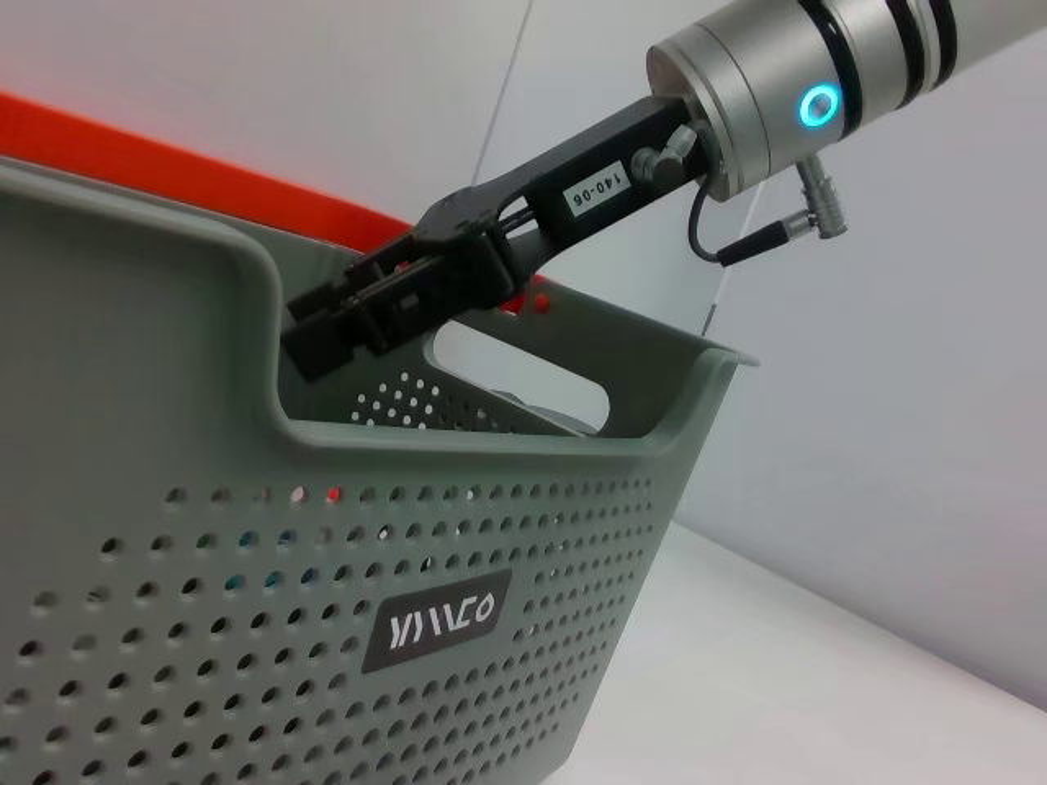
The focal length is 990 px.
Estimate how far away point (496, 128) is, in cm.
60.9
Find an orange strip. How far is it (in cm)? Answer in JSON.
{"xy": [41, 134], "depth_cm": 39.9}
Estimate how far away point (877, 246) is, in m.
0.865
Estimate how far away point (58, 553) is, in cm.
18.1
